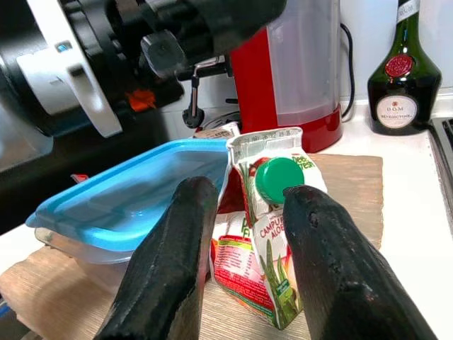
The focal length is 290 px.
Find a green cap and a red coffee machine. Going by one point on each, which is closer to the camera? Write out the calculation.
Green cap: pixel (277, 179), depth: about 17.5 cm
Red coffee machine: pixel (298, 78), depth: about 42.6 cm
Comparison: 17.5 < 42.6
Closer to the camera: green cap
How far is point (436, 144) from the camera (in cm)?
40.7
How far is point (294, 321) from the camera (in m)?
0.182
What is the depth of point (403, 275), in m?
0.211
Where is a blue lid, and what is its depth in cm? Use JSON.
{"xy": [134, 183], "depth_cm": 26.7}
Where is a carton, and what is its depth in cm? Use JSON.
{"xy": [265, 234], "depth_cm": 17.7}
